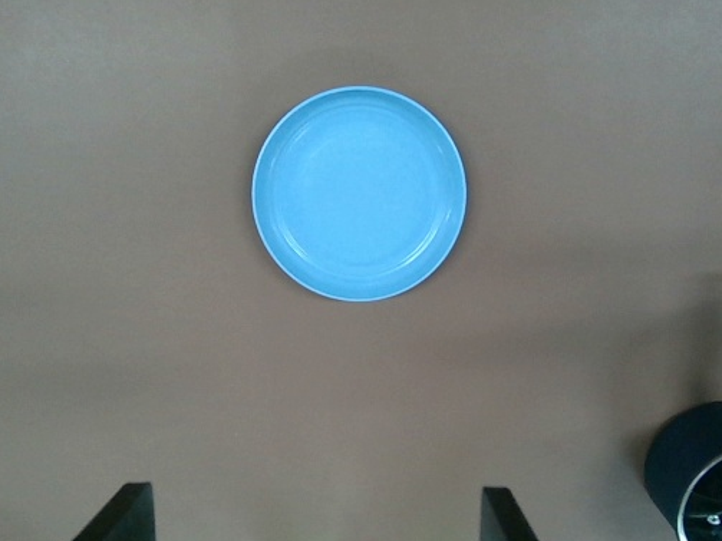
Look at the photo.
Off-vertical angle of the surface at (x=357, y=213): 89°
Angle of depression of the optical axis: 76°
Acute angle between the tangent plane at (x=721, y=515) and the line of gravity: 81°
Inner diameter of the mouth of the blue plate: 0.19 meters
